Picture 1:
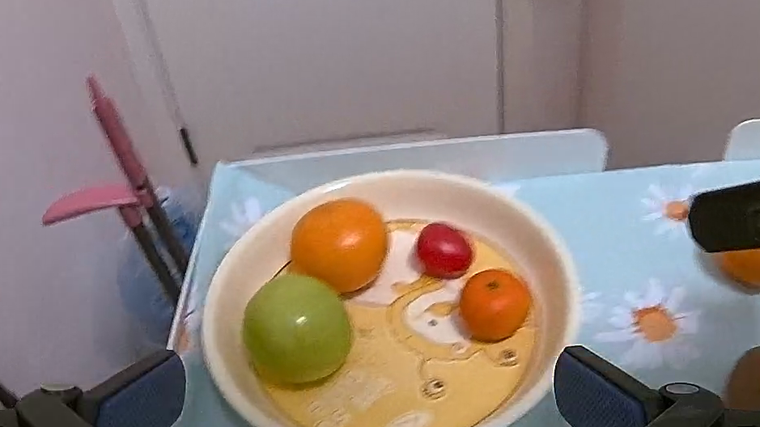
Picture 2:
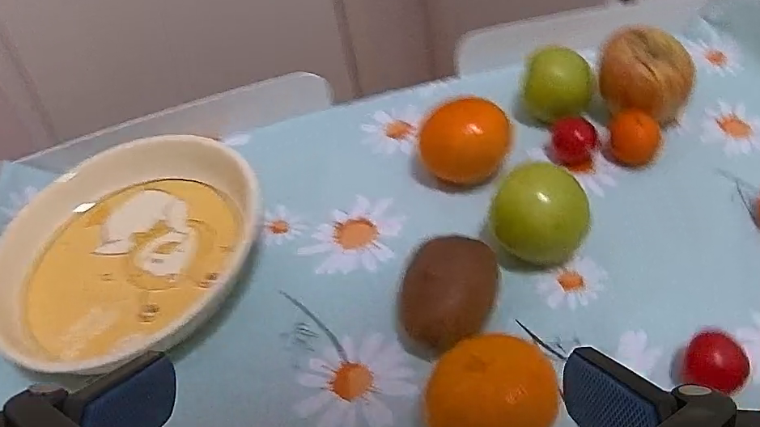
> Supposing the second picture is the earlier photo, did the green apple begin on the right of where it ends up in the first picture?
yes
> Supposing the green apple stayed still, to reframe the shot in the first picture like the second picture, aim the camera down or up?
down
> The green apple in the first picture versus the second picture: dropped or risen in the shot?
dropped
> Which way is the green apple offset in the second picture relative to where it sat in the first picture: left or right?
right
